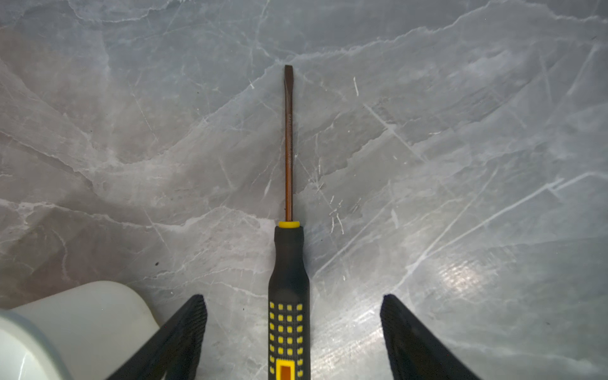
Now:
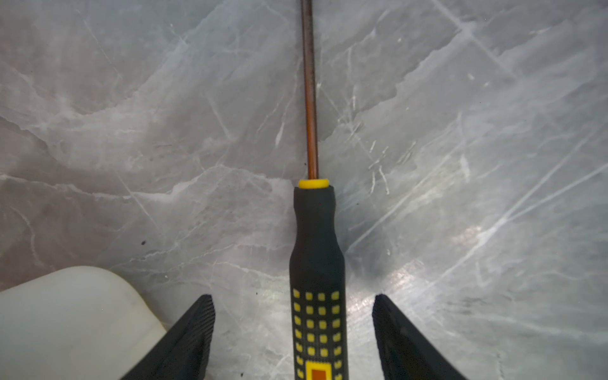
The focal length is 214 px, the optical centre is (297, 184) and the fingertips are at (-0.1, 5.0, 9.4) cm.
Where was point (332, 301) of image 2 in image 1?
[297, 311]
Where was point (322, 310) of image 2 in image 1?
[289, 318]
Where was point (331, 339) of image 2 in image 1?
[295, 341]
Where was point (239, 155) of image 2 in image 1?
[238, 200]
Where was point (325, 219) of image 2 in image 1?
[295, 250]
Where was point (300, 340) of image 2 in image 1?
[273, 342]
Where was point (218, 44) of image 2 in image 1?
[229, 124]
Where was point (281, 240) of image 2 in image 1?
[264, 265]
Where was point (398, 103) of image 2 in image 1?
[349, 171]
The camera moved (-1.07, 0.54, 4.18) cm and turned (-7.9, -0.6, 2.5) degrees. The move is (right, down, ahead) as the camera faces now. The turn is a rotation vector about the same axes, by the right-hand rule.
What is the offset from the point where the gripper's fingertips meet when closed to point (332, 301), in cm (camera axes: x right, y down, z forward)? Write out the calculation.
In image 1: (297, 311)
Lens distortion: small
Without the rotation = (297, 311) rotated by (7.9, 0.6, -2.5) degrees = (304, 274)
Shift in x = 304 − 332 = -28 px
Pixels from centre = 304 − 297 = 7 px
Depth = (focal length × move right − pixels from centre × move ahead) ÷ shift = (214 × (-1.07) − 7 × 4.18) ÷ (-28) = (-228.98 − 29.26) ÷ (-28) = -258.24 ÷ (-28) = 9.2 cm
Right of the camera ≈ 1.5 cm
Down from the camera ≈ 4.7 cm
Offset = (right, down, depth) − fingertips = (1.5, 4.7, 9.2) − (-0.1, 5.0, 9.4) = (1.6, -0.3, -0.2) cm
Between the fingers? yes
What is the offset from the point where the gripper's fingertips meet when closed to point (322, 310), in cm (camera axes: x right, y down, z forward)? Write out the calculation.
In image 1: (289, 318)
Lens distortion: small, but non-square pixels can throw off triangulation
Estimated depth ≈ 8.7 cm
Right of the camera ≈ 1.0 cm
Down from the camera ≈ 4.8 cm
Offset = (right, down, depth) − fingertips = (1.0, 4.8, 8.7) − (-0.1, 5.0, 9.4) = (1.1, -0.2, -0.7) cm
Between the fingers? yes
